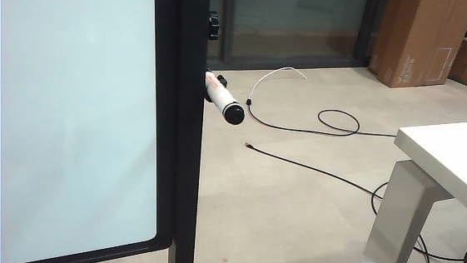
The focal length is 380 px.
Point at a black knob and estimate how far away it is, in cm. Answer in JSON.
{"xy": [213, 37], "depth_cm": 29.6}
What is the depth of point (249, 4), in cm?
227.9
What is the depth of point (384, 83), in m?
2.707
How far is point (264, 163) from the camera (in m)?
1.658
